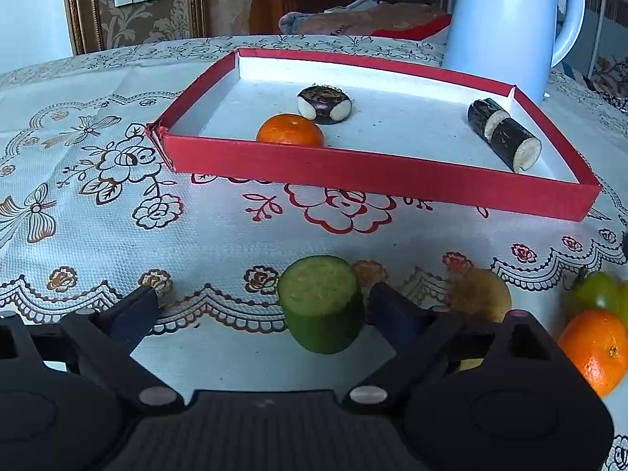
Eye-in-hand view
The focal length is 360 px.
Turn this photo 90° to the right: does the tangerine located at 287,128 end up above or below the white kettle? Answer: Above.
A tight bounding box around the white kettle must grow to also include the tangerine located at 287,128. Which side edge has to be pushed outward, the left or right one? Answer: Left.
